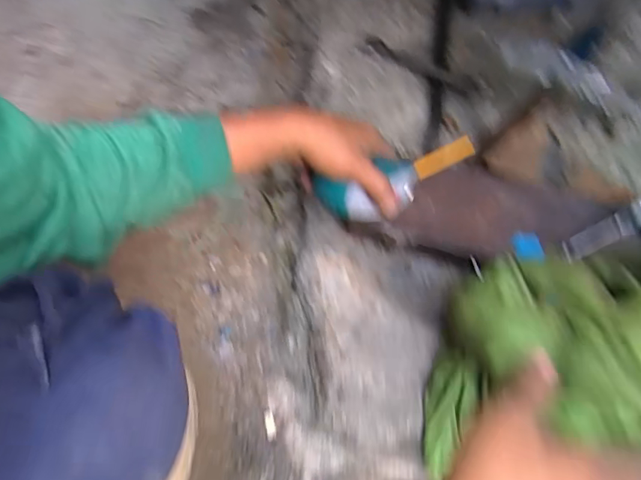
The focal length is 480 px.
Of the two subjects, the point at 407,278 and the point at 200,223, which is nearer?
the point at 407,278

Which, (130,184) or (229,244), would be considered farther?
(229,244)

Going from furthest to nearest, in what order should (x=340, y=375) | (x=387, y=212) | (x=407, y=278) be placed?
(x=407, y=278), (x=340, y=375), (x=387, y=212)

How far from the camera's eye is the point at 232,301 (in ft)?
1.952

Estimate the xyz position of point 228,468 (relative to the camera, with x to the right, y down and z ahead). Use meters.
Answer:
(-0.102, 0.253, 0.528)

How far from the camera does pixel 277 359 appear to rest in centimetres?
55.9

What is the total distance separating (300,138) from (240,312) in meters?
0.253

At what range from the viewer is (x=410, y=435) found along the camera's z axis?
19.76 inches

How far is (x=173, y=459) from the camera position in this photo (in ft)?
0.717

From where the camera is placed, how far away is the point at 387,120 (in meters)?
0.661

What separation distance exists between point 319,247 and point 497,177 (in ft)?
0.740

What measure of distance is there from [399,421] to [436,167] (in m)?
0.291

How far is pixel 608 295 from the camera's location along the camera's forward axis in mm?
349

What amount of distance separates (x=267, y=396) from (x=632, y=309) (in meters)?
0.371

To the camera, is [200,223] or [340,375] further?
[200,223]

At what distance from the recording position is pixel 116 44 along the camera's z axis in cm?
78.4

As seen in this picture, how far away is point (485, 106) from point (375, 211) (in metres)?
0.294

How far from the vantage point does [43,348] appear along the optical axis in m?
0.199

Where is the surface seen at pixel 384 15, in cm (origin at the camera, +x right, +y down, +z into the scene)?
(9.7, -34.3, 72.8)

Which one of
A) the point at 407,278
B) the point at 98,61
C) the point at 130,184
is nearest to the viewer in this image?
the point at 130,184

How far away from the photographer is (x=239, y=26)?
0.779m

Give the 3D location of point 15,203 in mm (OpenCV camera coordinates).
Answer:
(-195, -23, 305)

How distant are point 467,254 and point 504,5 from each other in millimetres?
440
